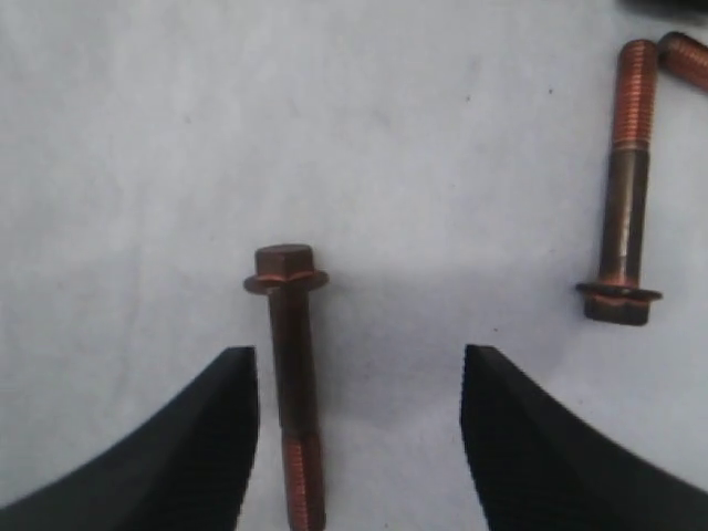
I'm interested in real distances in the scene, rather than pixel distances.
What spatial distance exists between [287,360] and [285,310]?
1.2 centimetres

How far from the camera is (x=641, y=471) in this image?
72mm

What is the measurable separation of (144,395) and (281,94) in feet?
0.275

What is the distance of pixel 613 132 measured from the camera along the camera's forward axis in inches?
5.81

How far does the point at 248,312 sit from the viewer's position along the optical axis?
0.464 feet

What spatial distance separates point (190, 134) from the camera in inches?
5.39

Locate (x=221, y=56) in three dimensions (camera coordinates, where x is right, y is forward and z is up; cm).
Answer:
(-3.3, 13.7, 4.6)

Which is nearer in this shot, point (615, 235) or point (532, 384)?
point (532, 384)

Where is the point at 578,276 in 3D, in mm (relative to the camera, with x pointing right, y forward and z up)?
(61, 151, -9)

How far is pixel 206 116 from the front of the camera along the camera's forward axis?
0.137 meters

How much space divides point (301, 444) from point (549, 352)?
7.1 centimetres

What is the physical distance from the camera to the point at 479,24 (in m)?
0.144

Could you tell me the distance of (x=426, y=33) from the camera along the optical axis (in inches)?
5.61

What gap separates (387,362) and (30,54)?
11.6 centimetres

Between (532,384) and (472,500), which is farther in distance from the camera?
(472,500)

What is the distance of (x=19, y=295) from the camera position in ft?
0.441
